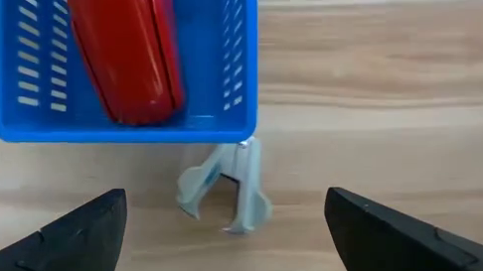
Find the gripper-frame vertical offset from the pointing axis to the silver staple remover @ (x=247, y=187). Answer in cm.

down 3.0

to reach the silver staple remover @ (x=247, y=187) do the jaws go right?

Yes.

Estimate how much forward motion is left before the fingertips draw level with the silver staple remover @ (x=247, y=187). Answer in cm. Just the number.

6.4

